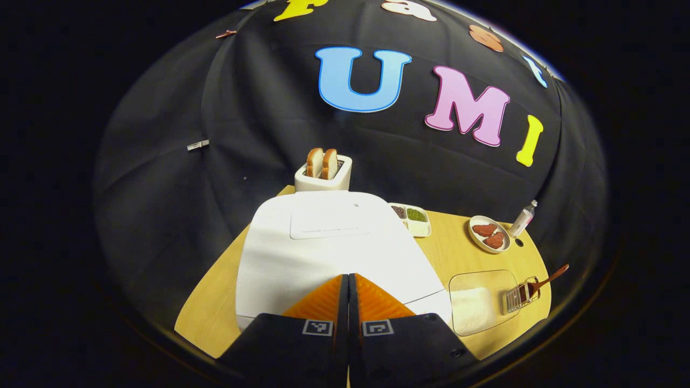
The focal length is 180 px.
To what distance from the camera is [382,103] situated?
48.6cm

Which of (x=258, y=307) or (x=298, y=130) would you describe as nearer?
(x=258, y=307)

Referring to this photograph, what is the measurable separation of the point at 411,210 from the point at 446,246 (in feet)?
0.621

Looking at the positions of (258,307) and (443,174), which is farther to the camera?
(443,174)

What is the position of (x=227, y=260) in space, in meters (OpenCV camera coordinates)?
(-0.308, 0.181, 0.337)

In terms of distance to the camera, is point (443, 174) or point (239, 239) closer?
point (239, 239)

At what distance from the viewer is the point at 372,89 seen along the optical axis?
462mm

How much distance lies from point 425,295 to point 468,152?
0.612 m

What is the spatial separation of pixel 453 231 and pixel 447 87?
57.5 cm

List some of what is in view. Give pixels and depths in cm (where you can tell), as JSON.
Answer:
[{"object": "toaster", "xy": [322, 175]}, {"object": "white rice cooker", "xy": [334, 242], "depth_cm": 20.8}]

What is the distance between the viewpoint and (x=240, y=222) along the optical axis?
2.497ft

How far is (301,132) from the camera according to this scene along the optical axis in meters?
0.577

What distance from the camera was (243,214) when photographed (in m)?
0.756

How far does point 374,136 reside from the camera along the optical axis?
1.825 ft

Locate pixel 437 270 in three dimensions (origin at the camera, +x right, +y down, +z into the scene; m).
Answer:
(0.236, 0.212, 0.366)

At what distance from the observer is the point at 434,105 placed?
45.4cm

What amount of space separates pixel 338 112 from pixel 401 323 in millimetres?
621

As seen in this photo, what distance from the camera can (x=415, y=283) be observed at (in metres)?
0.158
